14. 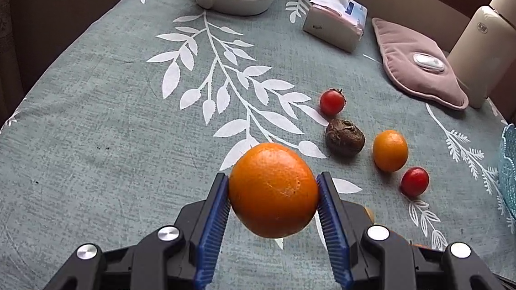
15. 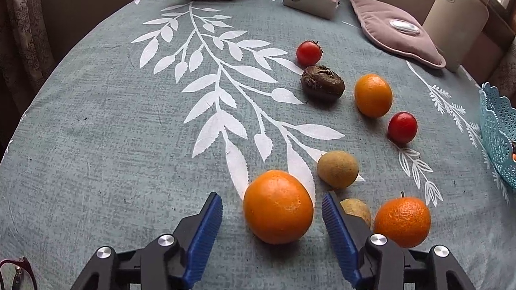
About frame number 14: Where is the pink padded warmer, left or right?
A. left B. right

B

